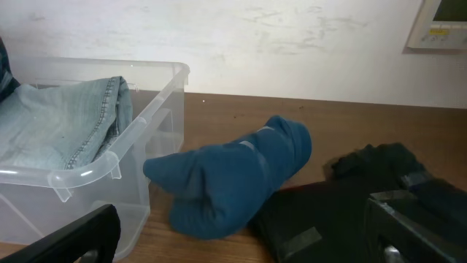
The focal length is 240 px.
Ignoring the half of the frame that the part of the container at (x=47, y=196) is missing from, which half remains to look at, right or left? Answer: Left
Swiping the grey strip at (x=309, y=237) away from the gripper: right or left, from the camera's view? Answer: Right
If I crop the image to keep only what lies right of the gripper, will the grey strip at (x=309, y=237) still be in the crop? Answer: Yes
